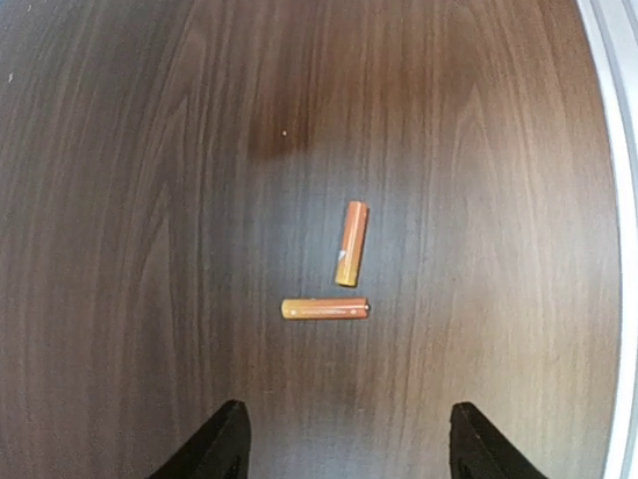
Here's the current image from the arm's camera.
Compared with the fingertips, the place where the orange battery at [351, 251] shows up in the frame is higher.
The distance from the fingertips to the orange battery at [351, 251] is 11 centimeters.
